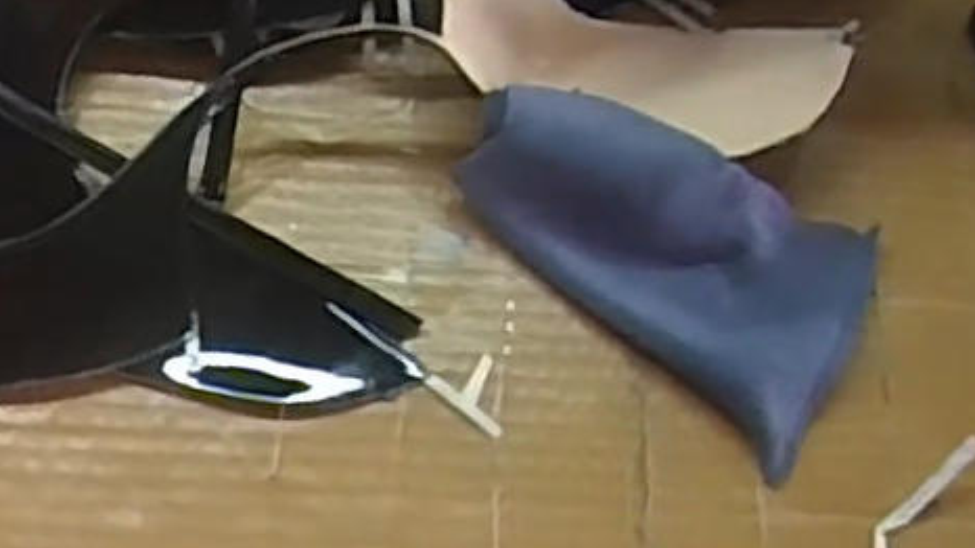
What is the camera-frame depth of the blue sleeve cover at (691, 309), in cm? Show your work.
Opposite edges: (460, 164), (845, 368)
Actual size parallel to the image plane ≈ 14.4 cm
Apparent size = sqrt((845 - 460)^2 + (368 - 164)^2) = 436 px
Focal length ≈ 1270 px
Distance = focal length * actual size / apparent size = 1270 * 14.4 / 436 = 41.9 cm
